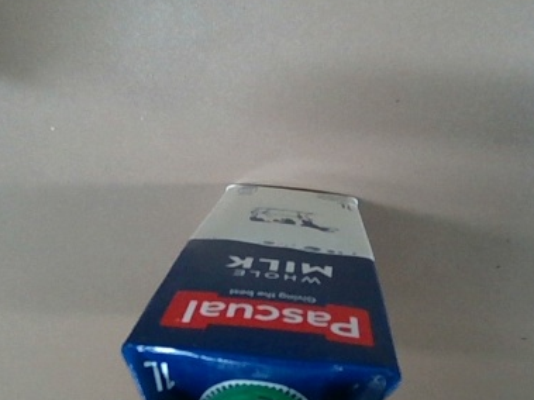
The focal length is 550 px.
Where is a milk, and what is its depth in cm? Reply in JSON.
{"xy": [264, 359], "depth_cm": 13.5}
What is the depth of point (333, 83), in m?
0.294
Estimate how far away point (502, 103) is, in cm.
29.3
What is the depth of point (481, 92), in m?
0.292
